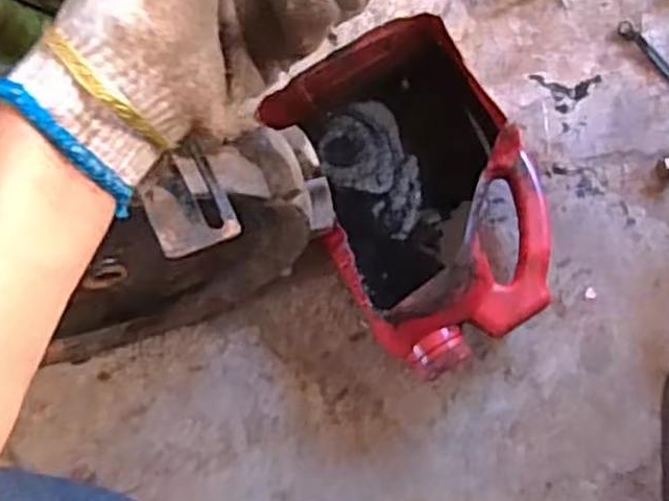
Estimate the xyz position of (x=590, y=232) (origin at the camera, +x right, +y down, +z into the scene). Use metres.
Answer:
(0.249, -0.017, 0.684)

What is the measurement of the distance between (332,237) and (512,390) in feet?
0.723

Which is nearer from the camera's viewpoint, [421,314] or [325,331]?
[421,314]

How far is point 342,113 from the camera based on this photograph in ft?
2.367

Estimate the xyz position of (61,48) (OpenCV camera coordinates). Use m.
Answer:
(-0.097, -0.074, 0.285)

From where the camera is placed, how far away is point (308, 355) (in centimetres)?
71.8

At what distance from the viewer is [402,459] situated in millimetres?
681

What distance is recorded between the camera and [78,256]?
313mm

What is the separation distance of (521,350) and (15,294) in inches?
19.26

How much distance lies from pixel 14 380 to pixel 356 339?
42.8 cm

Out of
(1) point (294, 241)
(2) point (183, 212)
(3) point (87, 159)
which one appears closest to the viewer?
(3) point (87, 159)

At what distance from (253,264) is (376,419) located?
182 millimetres

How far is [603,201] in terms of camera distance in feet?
2.258

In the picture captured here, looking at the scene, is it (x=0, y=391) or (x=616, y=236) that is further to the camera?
(x=616, y=236)

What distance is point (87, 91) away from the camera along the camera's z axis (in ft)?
0.940

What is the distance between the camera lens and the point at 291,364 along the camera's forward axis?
720mm

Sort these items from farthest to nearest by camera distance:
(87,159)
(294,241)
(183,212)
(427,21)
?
(427,21), (294,241), (183,212), (87,159)

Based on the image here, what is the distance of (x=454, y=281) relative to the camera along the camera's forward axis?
61.3 centimetres

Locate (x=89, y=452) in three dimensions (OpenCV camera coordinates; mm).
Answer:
(-221, 187, 730)

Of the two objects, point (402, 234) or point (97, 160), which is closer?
point (97, 160)

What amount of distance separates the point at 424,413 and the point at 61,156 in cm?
47.3

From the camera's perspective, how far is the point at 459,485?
67.0 cm

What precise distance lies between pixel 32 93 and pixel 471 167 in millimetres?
472
